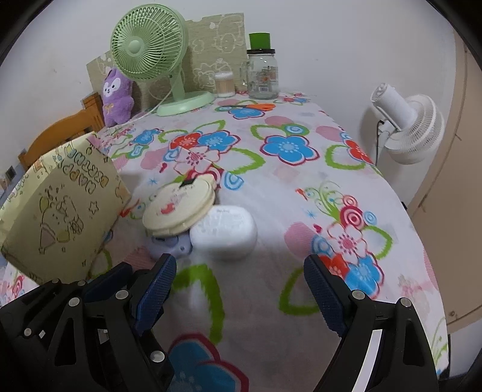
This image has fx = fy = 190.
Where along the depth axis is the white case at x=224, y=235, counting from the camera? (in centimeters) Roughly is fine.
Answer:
13
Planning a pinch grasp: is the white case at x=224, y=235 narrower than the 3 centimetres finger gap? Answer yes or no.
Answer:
No.
